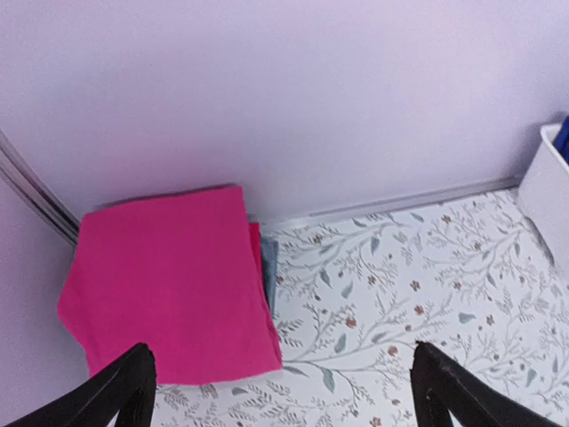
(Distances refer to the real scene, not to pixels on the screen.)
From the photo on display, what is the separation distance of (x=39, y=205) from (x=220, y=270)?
0.310 m

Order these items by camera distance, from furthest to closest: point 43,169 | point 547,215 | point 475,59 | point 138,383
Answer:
point 547,215 > point 43,169 > point 475,59 > point 138,383

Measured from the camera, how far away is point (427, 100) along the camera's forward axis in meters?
0.355

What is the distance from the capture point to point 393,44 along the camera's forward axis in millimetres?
287

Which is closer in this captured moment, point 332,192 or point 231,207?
point 231,207

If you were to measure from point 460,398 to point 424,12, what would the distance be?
0.345 m

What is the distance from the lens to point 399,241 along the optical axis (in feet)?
1.550

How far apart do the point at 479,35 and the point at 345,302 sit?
1.348 feet

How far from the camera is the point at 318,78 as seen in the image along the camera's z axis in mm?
316

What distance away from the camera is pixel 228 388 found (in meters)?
0.366

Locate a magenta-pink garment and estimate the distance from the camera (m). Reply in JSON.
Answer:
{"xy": [170, 285], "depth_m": 0.343}

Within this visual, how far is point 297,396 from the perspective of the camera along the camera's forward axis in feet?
1.160

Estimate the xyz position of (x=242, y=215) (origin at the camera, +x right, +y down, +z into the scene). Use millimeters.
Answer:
(-50, 8, 378)

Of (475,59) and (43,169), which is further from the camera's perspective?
(43,169)

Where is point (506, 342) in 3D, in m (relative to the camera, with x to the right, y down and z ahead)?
(0.348, 0.207, 0.350)

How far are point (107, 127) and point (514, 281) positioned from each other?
653mm

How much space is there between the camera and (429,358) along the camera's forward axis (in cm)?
8.0

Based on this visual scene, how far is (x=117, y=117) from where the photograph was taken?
1.014ft
